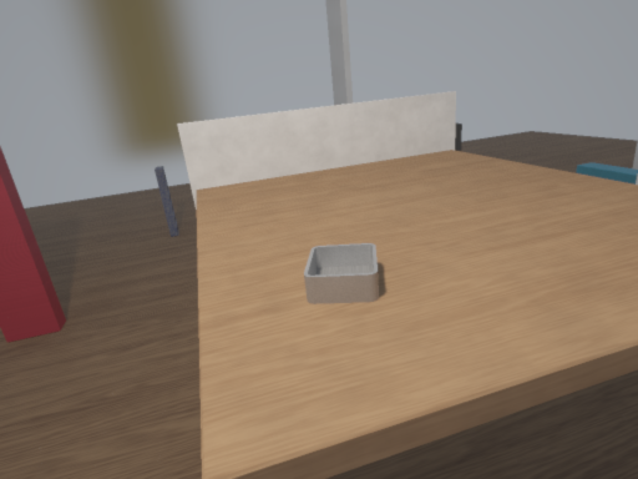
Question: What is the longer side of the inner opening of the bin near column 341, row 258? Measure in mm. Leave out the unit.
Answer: 77

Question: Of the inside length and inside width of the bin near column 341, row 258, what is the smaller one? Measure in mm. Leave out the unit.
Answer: 68

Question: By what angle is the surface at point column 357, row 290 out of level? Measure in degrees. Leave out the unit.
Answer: 90

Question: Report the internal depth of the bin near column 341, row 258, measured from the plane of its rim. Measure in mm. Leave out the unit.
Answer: 27

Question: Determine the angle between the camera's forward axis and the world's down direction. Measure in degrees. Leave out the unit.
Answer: 69

